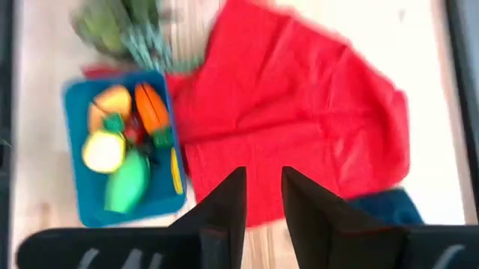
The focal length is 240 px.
Operator: Sorting the image centre and the red-orange carrot seen at column 152, row 106 by x descending, which comes first, the centre or the object? Format: JSON
Robot: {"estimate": "the centre"}
Operator: If you slide a card upward over the picture from the bottom, which of the red-orange carrot seen at column 152, row 106 or the thin yellow stick seen at column 175, row 170 disappears later? Format: JSON
Robot: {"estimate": "the red-orange carrot"}
